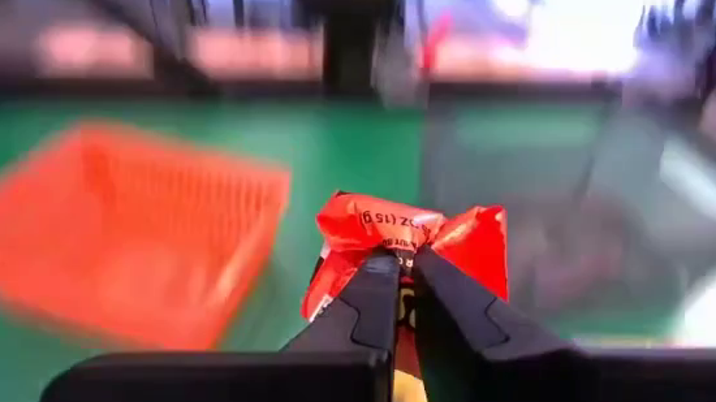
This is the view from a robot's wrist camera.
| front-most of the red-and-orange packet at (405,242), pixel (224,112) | The red-and-orange packet at (405,242) |
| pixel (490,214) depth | 11.0 cm |
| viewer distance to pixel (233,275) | 24.1 cm |
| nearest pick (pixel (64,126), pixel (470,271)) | Pixel (470,271) |
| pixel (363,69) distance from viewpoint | 43.0 cm |
